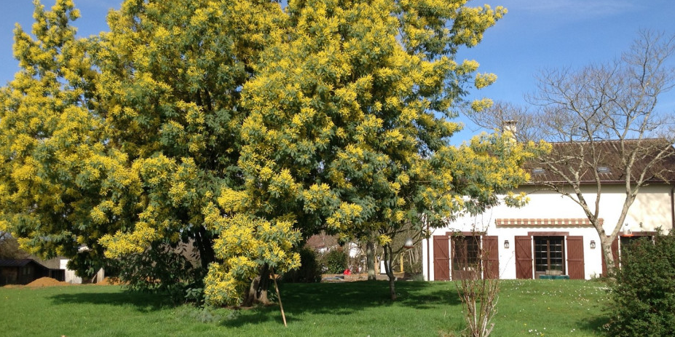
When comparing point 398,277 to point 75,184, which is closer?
point 75,184

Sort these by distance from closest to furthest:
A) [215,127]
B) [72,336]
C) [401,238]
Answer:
[72,336] → [215,127] → [401,238]

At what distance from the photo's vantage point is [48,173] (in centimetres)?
1073

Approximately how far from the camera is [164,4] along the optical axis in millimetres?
11815

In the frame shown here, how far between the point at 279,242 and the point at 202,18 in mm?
4699

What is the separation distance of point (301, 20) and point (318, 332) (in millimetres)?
6034

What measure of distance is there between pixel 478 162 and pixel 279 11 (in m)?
5.53

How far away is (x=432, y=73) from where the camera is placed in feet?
36.2

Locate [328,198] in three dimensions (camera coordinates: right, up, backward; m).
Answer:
(-0.15, -0.51, -9.50)

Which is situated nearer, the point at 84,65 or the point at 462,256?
the point at 462,256

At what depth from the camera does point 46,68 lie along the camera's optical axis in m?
12.9

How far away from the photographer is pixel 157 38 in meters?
10.8

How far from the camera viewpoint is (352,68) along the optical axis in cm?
1036

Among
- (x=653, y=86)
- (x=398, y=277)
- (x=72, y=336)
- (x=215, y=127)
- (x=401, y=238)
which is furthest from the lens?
(x=401, y=238)

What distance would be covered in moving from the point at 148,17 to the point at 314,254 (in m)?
14.9

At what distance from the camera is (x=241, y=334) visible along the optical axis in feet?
30.3

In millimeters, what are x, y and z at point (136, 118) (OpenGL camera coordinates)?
(-4050, 1012, -11118)

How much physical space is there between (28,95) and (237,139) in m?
5.24

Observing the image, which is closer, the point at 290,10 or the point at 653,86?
the point at 290,10

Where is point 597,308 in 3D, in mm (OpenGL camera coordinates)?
(5710, -3088, -12187)

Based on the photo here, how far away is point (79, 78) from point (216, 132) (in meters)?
3.91

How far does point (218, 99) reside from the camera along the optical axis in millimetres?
11793

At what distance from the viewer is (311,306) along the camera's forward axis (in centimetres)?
1312
